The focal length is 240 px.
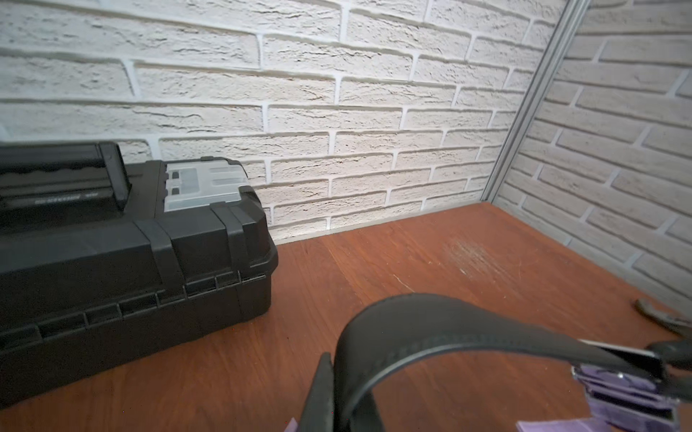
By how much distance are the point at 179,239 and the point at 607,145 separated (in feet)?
2.873

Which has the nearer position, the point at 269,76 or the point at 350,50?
the point at 269,76

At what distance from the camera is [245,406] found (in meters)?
0.287

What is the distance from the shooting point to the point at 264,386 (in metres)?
0.305

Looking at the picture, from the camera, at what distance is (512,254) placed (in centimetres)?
57.7

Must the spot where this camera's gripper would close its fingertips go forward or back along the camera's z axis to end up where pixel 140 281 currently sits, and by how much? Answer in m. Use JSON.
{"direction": "forward", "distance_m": 0.156}

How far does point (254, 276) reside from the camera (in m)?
0.317

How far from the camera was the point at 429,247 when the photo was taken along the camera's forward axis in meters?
0.567

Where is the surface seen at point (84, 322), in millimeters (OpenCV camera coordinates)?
(-256, 93, 242)

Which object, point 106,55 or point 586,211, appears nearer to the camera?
point 106,55

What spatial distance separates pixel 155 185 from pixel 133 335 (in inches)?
6.56

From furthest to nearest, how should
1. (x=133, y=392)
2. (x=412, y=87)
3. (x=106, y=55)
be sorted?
1. (x=412, y=87)
2. (x=106, y=55)
3. (x=133, y=392)

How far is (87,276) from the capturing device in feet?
0.744

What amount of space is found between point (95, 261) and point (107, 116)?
0.758 ft

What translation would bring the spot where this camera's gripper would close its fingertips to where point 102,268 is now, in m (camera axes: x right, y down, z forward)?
(-0.226, -0.010, 0.135)

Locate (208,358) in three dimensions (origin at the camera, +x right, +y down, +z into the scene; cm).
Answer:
(-17.7, 17.0, 32.7)

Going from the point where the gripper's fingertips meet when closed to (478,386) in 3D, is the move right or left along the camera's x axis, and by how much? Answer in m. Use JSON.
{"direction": "right", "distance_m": 0.186}

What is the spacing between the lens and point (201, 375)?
0.309 m

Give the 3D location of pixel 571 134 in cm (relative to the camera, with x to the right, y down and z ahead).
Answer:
(59.5, -21.4, 62.6)

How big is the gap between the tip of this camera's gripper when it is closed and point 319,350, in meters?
0.283

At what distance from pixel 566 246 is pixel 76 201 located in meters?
1.000

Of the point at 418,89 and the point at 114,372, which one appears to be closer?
the point at 114,372

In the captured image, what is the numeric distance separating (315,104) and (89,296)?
405mm

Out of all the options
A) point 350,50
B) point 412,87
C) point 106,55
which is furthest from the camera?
point 412,87

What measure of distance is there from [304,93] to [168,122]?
0.221 meters

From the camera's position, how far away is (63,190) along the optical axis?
0.873 ft

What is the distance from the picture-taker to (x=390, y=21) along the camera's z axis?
44.1 cm
